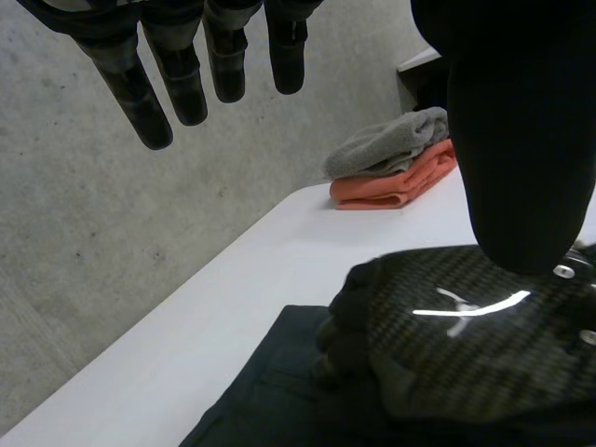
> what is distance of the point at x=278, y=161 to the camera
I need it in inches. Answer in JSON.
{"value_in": 38.2}
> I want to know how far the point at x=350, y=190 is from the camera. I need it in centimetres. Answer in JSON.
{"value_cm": 68.5}
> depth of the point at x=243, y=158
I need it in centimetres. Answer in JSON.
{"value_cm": 87.0}
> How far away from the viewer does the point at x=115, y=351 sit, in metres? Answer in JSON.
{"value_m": 0.568}
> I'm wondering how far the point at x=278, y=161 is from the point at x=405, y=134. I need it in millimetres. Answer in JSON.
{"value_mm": 459}
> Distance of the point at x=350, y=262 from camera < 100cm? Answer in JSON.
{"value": true}
